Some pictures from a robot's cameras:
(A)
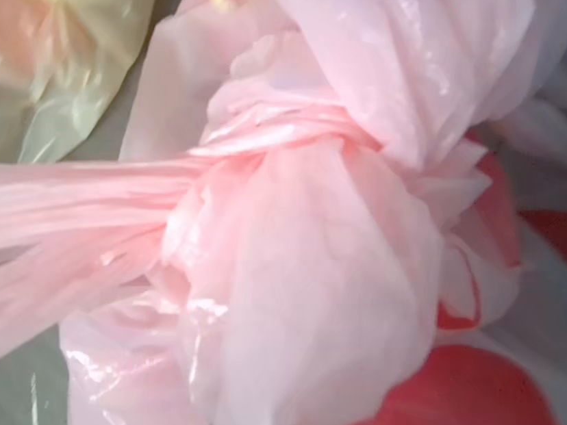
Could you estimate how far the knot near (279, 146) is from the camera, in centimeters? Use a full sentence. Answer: The camera sees the knot near (279, 146) at a depth of 8.2 cm.
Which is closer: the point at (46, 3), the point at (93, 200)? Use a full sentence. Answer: Between the point at (46, 3) and the point at (93, 200), the lens is nearest to the point at (93, 200).
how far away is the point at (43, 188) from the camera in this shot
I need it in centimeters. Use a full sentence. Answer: The point at (43, 188) lies at roughly 8.2 cm from the camera.
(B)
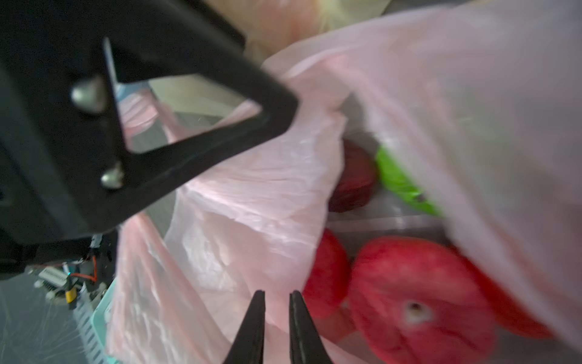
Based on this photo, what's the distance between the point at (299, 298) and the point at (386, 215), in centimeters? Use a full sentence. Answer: The real-world distance between the point at (299, 298) and the point at (386, 215) is approximately 10.6 cm.
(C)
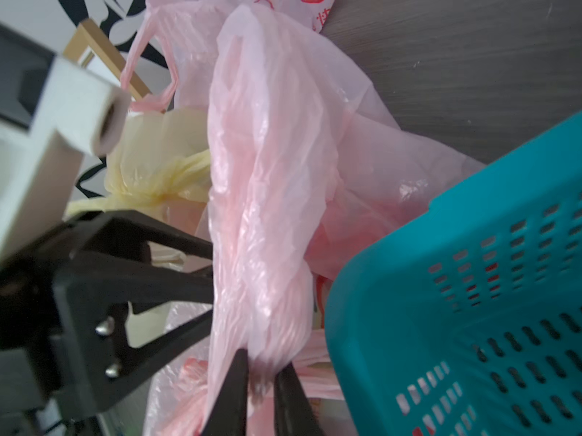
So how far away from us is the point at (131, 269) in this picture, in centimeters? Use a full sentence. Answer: The camera sees the point at (131, 269) at a depth of 9.8 cm.
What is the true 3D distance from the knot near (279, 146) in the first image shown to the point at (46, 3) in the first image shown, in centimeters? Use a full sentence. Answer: A string stretched from the knot near (279, 146) in the first image shown to the point at (46, 3) in the first image shown would measure 18.7 cm.
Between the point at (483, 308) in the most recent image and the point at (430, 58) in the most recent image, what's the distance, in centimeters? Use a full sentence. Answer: The direct distance between the point at (483, 308) in the most recent image and the point at (430, 58) in the most recent image works out to 20.0 cm.
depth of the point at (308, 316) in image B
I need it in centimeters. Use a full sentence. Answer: The point at (308, 316) in image B appears at a camera distance of 7.5 cm.
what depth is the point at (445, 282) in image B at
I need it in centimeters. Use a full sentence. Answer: The point at (445, 282) in image B appears at a camera distance of 10.0 cm.
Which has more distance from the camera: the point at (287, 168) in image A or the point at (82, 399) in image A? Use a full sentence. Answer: Comparing how far the point at (82, 399) in image A and the point at (287, 168) in image A are from the camera, the farther is the point at (82, 399) in image A.
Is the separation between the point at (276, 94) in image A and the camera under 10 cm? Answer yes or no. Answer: Yes
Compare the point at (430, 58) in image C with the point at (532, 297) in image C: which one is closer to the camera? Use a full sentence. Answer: For the point at (430, 58) in image C versus the point at (532, 297) in image C, closer to the camera is the point at (532, 297) in image C.
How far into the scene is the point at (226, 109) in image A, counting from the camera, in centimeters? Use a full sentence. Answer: The point at (226, 109) in image A sits 9.1 cm from the camera.
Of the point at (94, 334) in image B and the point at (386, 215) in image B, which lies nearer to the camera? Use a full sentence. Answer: Comparing the point at (94, 334) in image B and the point at (386, 215) in image B, the smaller distance from the camera belongs to the point at (386, 215) in image B.
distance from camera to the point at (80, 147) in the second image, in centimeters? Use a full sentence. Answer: The scene depth at the point at (80, 147) in the second image is 4.5 cm.
